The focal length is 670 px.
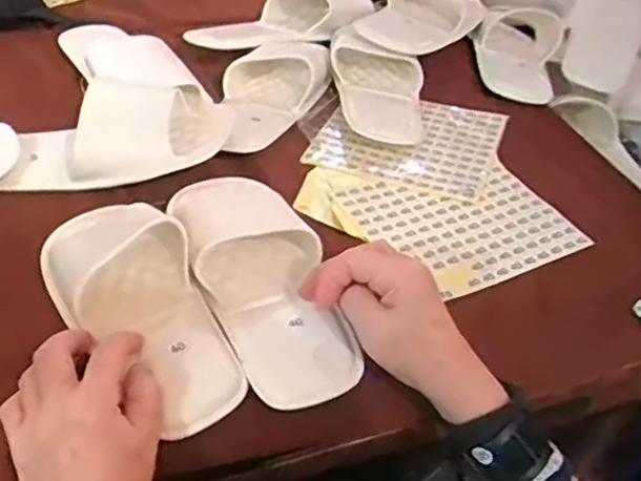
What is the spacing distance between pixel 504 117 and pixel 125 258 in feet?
1.358

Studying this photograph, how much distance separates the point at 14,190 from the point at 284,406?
336mm

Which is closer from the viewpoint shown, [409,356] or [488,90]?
[409,356]

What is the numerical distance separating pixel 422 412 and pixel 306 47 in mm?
477

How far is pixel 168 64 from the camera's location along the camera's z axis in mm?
723

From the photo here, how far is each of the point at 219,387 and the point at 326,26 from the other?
52.9 centimetres

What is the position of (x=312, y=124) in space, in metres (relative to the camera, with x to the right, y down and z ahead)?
(-0.008, -0.118, 0.680)

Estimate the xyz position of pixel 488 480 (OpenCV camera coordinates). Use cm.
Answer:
(10.6, 15.1, 42.1)

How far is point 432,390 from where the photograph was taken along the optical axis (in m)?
0.426

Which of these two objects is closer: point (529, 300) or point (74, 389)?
point (74, 389)

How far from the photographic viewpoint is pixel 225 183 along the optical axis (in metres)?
0.587

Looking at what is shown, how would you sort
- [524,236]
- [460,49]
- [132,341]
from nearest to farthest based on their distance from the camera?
[132,341] < [524,236] < [460,49]

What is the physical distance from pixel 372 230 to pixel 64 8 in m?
0.596

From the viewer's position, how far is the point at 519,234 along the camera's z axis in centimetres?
56.2

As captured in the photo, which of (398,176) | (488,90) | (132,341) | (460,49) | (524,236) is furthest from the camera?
(460,49)

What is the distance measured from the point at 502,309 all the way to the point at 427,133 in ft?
0.726

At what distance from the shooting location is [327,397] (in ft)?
1.418

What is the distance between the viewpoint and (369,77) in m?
0.719

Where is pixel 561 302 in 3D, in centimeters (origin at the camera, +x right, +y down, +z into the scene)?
(19.2, 5.0, 53.1)

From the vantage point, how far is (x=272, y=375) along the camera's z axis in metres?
0.442

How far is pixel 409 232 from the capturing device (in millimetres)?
562

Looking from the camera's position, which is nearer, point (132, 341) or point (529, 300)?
point (132, 341)

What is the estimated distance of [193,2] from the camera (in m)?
0.912
